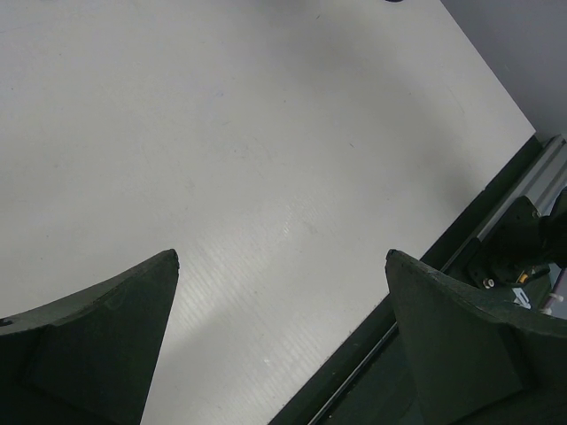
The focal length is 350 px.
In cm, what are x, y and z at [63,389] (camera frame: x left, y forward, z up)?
(4.8, 7.3, -3.7)

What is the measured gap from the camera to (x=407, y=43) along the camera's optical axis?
549mm

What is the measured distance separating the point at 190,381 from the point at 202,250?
118 millimetres

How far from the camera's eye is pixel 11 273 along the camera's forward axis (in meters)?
0.276

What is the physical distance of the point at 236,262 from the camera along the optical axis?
13.75 inches

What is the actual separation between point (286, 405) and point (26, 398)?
307 millimetres

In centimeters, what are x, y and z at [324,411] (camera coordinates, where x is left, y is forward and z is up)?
(-3.9, 34.3, -19.2)

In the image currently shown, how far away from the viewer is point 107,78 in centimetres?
35.0

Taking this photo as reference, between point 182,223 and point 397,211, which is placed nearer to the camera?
point 182,223

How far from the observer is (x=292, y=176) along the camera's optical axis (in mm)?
401

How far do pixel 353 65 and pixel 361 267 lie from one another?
0.286 m

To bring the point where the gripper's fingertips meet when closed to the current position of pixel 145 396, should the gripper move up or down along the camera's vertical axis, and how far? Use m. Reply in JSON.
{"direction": "down", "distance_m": 0.043}

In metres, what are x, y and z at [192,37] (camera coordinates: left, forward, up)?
(0.108, 0.402, 0.210)

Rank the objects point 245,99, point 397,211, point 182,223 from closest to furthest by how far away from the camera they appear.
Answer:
point 182,223 < point 245,99 < point 397,211

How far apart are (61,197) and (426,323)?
317 mm

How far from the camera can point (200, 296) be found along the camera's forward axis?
0.327 m

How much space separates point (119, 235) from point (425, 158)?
40.7 centimetres

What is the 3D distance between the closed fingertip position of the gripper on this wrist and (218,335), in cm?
20.7

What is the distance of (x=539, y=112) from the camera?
0.647 m

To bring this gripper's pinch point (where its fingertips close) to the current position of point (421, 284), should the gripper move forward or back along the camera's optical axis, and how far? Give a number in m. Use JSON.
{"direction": "back", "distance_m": 0.039}

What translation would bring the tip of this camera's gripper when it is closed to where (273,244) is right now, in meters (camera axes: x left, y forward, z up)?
(0.011, 0.220, -0.011)

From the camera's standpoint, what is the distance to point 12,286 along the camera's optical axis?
0.901 feet

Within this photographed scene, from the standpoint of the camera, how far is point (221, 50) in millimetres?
411

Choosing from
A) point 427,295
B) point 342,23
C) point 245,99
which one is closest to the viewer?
point 427,295

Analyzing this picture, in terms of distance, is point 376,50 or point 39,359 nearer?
point 39,359

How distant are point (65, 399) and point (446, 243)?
1.553ft
